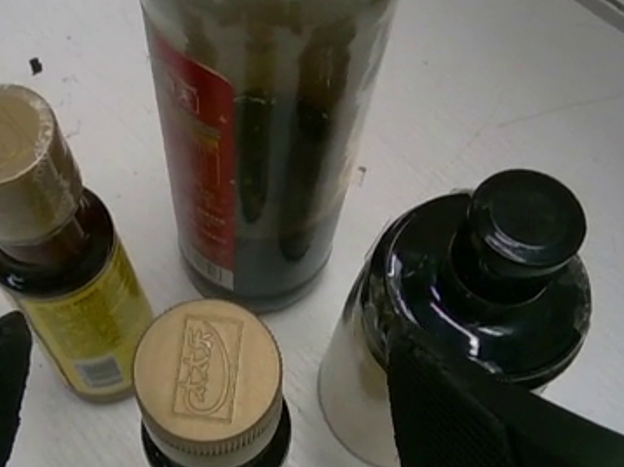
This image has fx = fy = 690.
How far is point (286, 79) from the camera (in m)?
0.160
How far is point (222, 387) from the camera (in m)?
0.124
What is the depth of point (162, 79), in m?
0.178
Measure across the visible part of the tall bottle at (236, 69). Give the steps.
Physical size ≈ 5.8 cm
Edge pixels: (154, 69), (377, 69)
Size in pixels = 377 - 154 = 223 px
